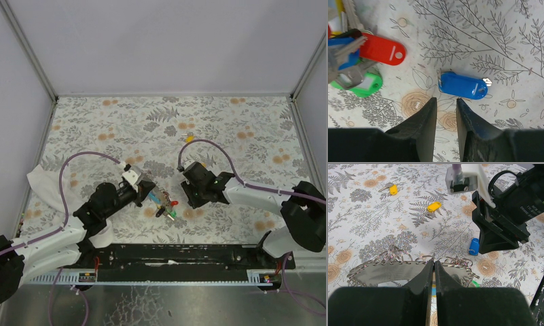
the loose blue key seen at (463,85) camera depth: 157 mm
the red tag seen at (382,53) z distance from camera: 151 mm
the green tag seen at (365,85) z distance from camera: 165 mm
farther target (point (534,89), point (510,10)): point (534,89)
